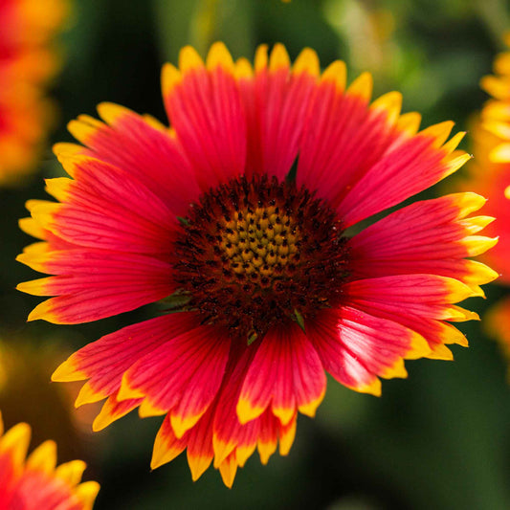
[request] With the gripper opened to 0.1 m, will the flower seen at (253,250) fit between the fingers?
[reply] yep
[request] So how long's the red and yellow petal seen at (417,239) (m)? Digits only.
[reply] 0.019
[request] Please, the length of the petal seen at (96,284) (m)? Digits only.
[reply] 0.020
[request] How wide must the gripper open to fit around the red flower petal seen at (208,114) (m)? Digits only.
[reply] 0.010
